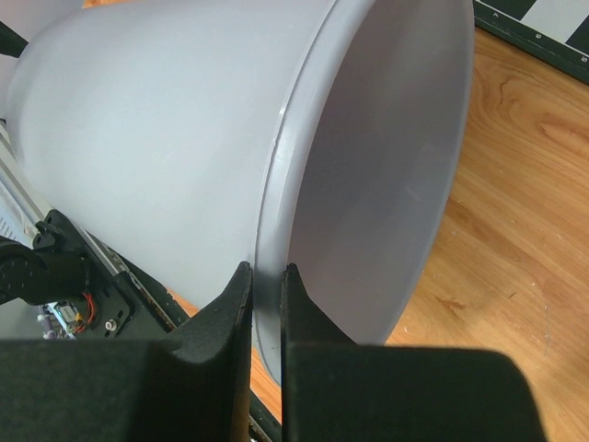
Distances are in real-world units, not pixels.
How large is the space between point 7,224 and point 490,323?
25.84 inches

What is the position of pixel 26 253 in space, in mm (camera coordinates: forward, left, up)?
(414, 286, -35)

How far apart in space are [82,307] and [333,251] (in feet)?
1.35

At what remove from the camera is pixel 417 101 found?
0.23 metres

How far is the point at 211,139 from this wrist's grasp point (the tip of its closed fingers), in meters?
0.05

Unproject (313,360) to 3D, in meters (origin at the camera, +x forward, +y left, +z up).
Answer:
(0.034, -0.002, -0.012)

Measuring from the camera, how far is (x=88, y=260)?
1.645 ft

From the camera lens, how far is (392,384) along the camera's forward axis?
3.2cm

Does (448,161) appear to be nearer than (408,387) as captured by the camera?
No

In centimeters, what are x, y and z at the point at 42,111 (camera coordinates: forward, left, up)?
(23.6, 15.4, 6.7)

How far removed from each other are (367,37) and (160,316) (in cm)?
39.7

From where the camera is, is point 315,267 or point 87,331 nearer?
point 315,267

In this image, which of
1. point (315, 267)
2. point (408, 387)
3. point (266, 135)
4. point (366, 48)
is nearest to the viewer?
point (408, 387)

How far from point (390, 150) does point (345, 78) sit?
0.183ft

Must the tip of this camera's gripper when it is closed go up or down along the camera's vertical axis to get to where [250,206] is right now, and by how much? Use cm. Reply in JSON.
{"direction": "up", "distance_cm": 2.4}

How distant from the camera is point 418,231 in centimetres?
26.0

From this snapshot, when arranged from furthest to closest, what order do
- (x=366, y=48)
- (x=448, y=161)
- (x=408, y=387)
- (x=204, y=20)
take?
(x=448, y=161) > (x=366, y=48) > (x=204, y=20) > (x=408, y=387)

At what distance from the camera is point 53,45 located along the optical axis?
0.795 feet

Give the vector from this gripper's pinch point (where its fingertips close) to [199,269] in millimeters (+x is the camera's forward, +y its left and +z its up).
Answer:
(13, 31, -1)

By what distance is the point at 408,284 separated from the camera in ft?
0.84

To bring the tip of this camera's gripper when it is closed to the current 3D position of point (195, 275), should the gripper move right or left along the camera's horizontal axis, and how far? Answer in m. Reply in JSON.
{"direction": "left", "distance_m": 0.033}

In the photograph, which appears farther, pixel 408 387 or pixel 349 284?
pixel 349 284

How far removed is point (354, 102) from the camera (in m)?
0.23

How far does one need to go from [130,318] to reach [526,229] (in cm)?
43.2

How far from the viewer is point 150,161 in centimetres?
16.6

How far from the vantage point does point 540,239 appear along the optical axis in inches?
12.07

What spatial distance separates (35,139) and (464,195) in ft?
1.05
